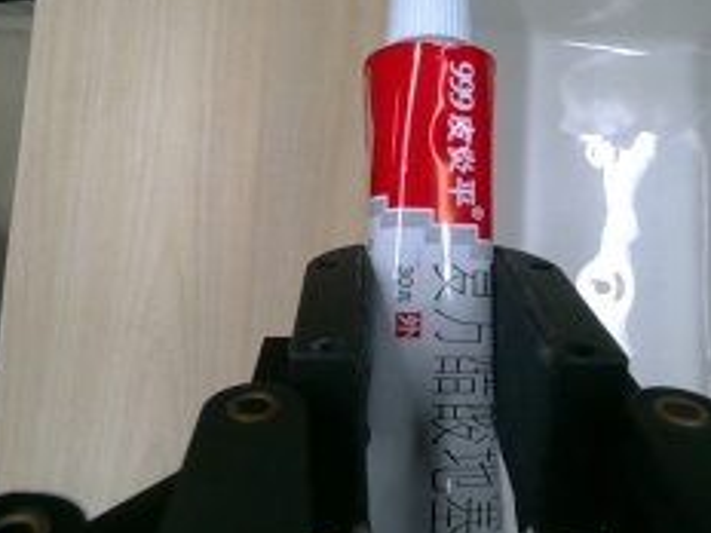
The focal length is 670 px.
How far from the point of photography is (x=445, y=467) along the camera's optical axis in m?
0.091

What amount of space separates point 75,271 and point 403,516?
0.763 ft

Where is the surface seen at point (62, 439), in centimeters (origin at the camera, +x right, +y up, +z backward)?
(-12.1, -7.1, -27.6)

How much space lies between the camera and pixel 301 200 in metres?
0.286

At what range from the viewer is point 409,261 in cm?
9.8

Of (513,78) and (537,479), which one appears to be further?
(513,78)

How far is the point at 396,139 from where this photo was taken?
10.6 centimetres

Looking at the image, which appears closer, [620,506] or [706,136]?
[620,506]

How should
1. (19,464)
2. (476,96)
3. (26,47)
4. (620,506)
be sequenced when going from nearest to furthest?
(620,506), (476,96), (19,464), (26,47)

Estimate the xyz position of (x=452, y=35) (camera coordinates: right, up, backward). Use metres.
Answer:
(0.016, 0.039, -0.111)

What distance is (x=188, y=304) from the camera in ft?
0.924

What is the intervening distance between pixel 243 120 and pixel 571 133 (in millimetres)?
142

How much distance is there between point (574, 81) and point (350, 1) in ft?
0.344

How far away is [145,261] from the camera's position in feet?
0.931

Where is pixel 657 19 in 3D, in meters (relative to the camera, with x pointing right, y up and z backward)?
(0.127, 0.104, -0.276)

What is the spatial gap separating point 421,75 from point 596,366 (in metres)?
0.056

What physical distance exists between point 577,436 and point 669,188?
0.239 metres

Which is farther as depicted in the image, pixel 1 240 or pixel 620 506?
pixel 1 240

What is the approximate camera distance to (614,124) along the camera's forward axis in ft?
0.934

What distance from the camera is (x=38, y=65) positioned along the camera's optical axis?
0.960ft

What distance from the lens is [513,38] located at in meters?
0.287

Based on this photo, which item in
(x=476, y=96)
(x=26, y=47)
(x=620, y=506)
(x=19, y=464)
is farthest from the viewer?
(x=26, y=47)
